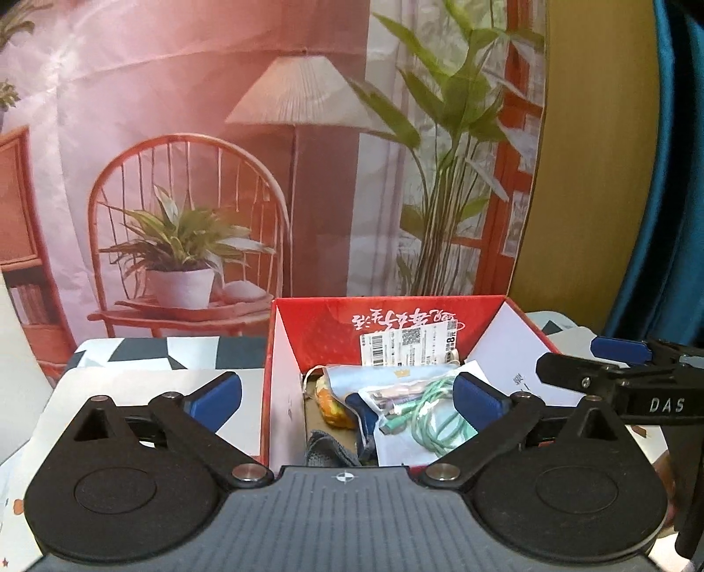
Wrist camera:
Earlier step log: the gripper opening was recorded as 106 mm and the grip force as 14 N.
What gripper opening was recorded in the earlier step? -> 106 mm
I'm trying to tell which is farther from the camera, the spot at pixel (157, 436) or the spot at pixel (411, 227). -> The spot at pixel (411, 227).
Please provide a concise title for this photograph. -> A robotic gripper positioned before an open box of assorted items.
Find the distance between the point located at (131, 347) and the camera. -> About 459 mm.
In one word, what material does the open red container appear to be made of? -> Cardboard
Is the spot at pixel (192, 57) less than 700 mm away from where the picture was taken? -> Yes.
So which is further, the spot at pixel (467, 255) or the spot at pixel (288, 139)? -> The spot at pixel (467, 255).
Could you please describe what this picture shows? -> A black gripper with blue pads faces an open red and white box holding a cable and other assorted items, with a printed backdrop of a chair, a lamp and plants behind it.
